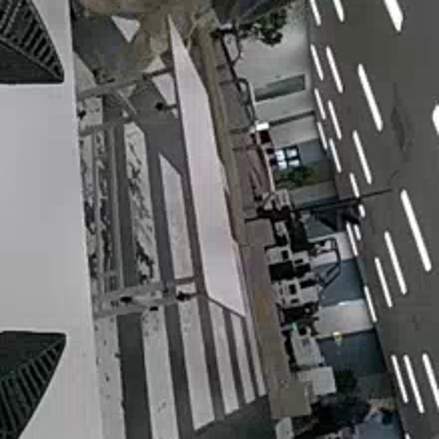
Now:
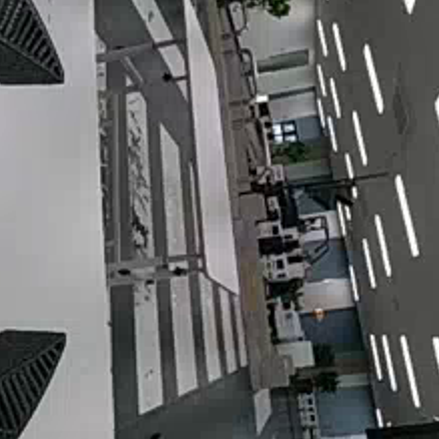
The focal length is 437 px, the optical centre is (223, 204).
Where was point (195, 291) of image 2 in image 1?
[205, 319]
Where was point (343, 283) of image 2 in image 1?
[359, 305]
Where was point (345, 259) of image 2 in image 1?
[359, 280]
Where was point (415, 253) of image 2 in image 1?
[428, 267]
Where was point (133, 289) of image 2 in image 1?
[140, 319]
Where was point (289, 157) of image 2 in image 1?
[294, 182]
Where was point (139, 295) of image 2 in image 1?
[147, 325]
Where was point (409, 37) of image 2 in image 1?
[401, 55]
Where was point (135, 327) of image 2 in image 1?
[145, 359]
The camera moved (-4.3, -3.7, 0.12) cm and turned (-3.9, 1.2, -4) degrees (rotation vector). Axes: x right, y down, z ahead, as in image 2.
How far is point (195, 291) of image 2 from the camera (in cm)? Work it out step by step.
Same point in image 1: (205, 319)
Lens distortion: small
With the camera's turn undone = (205, 319) rotated by (3.9, -1.2, 4) degrees = (189, 286)
Parallax in x = 189 - 195 = -6 px, too small to triangulate
Depth ≈ 409.6 cm
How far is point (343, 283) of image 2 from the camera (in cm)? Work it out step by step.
Same point in image 1: (359, 305)
Lens distortion: small
With the camera's turn undone = (359, 305) rotated by (3.9, -1.2, 4) degrees = (341, 282)
Parallax in x = 341 - 343 = -2 px, too small to triangulate
Depth ≈ 1082.3 cm
